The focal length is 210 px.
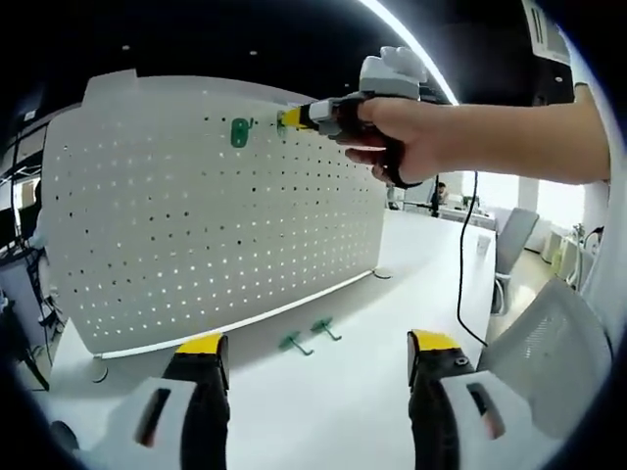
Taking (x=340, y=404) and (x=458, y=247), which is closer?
(x=340, y=404)

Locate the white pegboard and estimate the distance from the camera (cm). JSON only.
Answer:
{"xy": [216, 225], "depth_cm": 26.8}

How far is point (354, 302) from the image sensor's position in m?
0.428

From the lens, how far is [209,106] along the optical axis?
0.211 meters

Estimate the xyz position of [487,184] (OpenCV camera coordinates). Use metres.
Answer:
(4.406, -1.407, 3.826)

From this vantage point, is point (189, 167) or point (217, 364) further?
point (189, 167)

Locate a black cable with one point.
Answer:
(460, 264)

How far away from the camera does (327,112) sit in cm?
19.3

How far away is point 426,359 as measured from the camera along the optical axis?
0.074 m

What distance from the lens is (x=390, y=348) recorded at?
0.288 meters

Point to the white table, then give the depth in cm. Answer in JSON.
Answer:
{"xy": [411, 255], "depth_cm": 72.6}

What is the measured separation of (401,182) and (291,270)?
0.828 feet

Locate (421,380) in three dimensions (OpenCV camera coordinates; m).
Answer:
(0.045, 0.060, 0.064)

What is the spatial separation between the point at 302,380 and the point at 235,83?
324.1 cm

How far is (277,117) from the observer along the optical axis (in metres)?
0.285

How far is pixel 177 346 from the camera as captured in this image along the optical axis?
0.249 meters

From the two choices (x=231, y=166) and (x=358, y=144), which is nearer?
(x=358, y=144)

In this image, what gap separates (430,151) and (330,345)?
0.299m

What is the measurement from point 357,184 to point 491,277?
57.2 centimetres

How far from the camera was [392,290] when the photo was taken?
1.570ft
